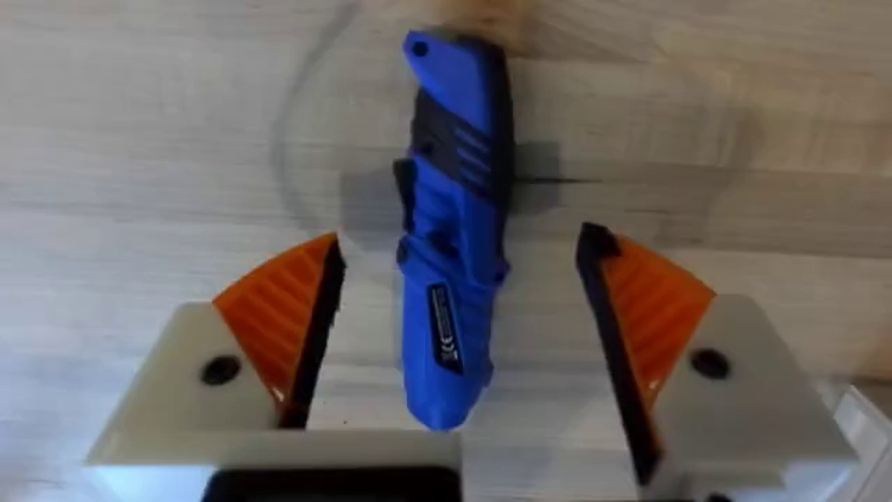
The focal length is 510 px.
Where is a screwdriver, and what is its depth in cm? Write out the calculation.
Pixel: (449, 239)
Endpoints: (405, 229), (504, 233)
Size in pixels = √((504 - 405)² + (233 - 229)²) = 99 px
True size ≈ 4.7 cm
Depth = focal length × true size / size in pixels = 510 × 4.7 / 99 = 24.2 cm
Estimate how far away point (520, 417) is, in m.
0.327
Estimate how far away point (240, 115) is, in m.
0.266
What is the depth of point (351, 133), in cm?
26.9
